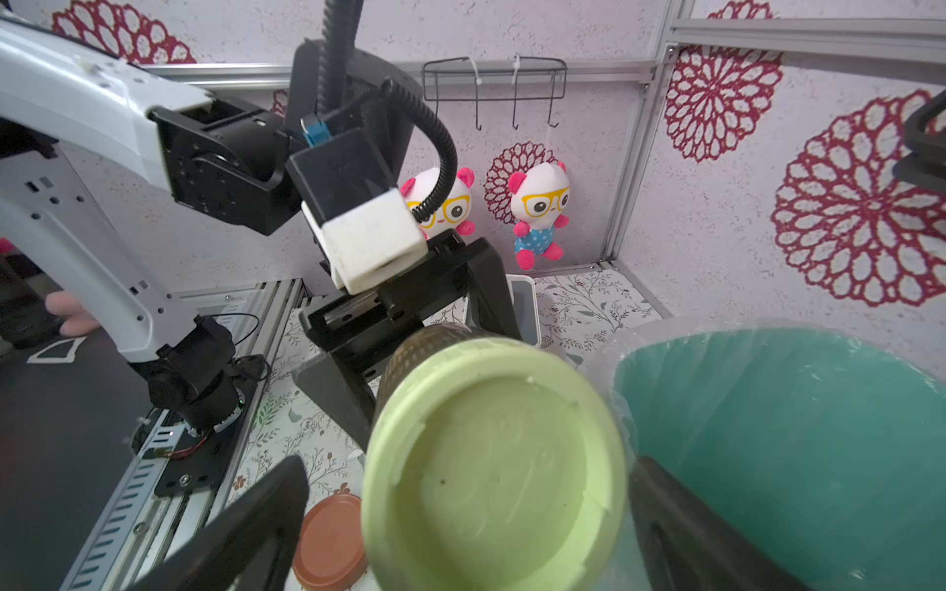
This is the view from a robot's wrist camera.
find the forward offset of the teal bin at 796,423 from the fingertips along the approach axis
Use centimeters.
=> Around 12 centimeters forward.
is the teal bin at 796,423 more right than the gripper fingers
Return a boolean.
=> true
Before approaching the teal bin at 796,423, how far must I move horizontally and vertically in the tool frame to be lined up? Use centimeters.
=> You'd move 24 centimeters right and 11 centimeters down.
